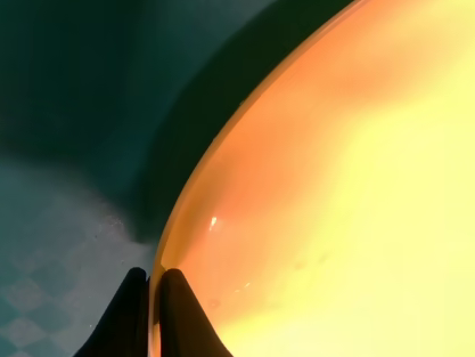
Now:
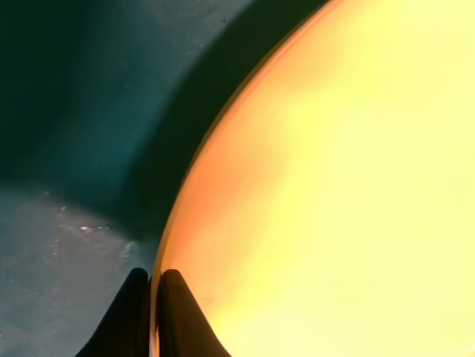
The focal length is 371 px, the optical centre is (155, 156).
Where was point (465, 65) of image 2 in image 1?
out of view
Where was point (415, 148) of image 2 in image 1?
out of view
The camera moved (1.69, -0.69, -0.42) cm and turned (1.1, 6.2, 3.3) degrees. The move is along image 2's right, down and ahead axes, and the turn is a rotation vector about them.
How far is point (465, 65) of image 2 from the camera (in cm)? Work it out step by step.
In image 1: out of view, so can't triangulate
Estimated depth ≈ 10.0 cm
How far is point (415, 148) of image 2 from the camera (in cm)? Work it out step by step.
In image 1: out of view, so can't triangulate
Estimated depth ≈ 10.9 cm
